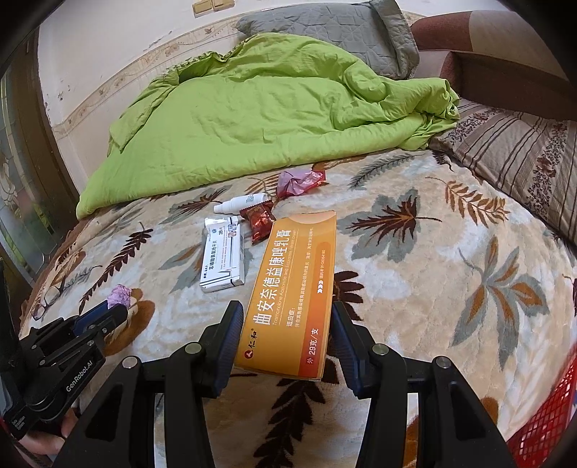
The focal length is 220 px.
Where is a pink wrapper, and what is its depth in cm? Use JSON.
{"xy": [297, 181], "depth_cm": 33.3}
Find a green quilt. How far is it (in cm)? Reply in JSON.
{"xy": [283, 99], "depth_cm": 50.9}
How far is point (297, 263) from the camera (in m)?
0.130
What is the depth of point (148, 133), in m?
0.505
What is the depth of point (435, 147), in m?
0.419
